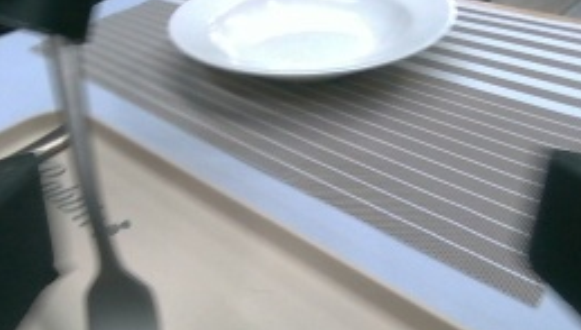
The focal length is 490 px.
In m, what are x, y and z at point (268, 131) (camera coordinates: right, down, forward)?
(-0.015, -0.021, 0.312)

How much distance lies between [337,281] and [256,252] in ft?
0.134

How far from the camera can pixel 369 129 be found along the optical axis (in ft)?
1.010

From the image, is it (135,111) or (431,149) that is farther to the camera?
(135,111)

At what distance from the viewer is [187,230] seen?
239mm

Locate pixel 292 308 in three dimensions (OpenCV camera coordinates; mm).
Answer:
(1, 59, 201)

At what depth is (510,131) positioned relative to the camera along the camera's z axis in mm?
299

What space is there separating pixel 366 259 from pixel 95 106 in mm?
233

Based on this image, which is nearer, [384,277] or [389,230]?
[384,277]

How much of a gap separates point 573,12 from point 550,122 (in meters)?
2.181

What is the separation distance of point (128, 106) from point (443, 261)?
238mm

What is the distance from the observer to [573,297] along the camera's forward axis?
3.36 inches

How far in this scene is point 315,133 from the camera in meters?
0.307

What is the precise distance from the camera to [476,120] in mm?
309

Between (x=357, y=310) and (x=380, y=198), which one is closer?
(x=357, y=310)

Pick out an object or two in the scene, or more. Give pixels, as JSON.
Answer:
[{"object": "fork", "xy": [106, 324]}]

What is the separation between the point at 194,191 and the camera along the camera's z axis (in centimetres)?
25.7

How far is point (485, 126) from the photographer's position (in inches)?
11.94
